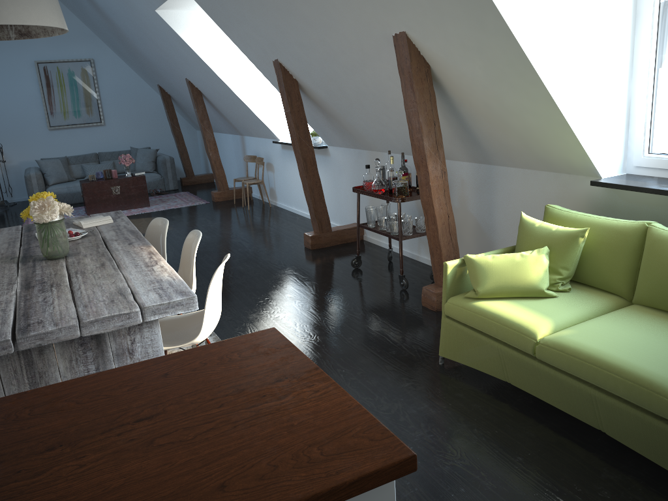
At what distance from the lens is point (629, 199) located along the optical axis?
324cm

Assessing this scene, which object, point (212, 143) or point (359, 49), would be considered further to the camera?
point (212, 143)

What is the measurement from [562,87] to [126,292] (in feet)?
8.00

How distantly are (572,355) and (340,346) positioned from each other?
1.55 meters

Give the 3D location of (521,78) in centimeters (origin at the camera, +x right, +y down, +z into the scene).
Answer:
(101, -93, 312)

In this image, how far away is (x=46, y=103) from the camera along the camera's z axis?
10390 mm

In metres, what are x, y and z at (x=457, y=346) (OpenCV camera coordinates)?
(0.68, 0.53, 3.18)

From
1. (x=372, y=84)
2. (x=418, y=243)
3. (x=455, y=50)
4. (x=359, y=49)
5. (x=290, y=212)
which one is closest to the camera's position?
(x=455, y=50)

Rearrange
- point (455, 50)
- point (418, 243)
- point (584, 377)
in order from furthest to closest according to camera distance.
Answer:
point (418, 243)
point (455, 50)
point (584, 377)

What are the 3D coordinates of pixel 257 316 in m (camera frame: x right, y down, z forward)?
(-0.56, 0.49, 4.24)

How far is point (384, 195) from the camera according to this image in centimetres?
466

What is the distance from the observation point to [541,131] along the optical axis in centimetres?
340

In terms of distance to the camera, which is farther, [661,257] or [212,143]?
[212,143]

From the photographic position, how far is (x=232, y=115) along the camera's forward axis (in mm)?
8475

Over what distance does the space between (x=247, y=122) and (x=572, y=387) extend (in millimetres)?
6600

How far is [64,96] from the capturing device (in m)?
10.5

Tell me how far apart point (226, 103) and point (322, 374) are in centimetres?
727

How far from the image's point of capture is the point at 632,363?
2.28 metres

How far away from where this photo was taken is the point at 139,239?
11.3ft

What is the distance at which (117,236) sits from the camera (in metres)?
3.59

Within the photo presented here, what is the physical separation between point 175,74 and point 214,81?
1619 millimetres

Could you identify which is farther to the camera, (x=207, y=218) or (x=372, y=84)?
(x=207, y=218)

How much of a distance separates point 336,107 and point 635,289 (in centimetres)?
323
